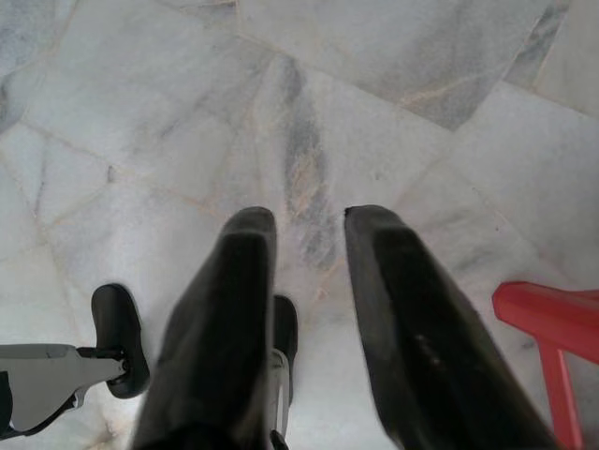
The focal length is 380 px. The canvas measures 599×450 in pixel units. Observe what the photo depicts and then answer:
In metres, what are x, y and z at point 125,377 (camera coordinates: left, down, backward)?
(0.276, 0.249, -0.602)

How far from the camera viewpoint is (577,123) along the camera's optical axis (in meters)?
0.662

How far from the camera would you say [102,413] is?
25.82 inches

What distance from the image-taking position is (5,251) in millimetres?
680

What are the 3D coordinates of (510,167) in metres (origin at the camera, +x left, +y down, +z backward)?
(-0.373, -0.095, -0.657)

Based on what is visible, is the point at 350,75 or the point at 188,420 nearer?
the point at 188,420

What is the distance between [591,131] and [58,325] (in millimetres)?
1005

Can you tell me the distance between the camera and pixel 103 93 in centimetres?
69.0

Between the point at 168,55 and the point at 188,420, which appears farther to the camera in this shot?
the point at 168,55

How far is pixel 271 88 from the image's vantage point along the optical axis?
26.75 inches

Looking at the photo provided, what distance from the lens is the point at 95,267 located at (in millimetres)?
670

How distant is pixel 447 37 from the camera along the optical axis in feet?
2.224

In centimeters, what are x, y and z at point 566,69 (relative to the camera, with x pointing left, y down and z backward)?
(-48.2, -27.2, -67.1)

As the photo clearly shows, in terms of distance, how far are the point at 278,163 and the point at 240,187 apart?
8.1 centimetres

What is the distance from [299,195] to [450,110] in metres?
0.310

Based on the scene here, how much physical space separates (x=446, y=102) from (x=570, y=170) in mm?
245

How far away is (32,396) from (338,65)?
0.649 metres

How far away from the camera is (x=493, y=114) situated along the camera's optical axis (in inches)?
26.18

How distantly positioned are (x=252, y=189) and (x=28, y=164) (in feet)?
1.364

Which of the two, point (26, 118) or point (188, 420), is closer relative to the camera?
point (188, 420)

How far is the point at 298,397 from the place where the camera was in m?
0.642
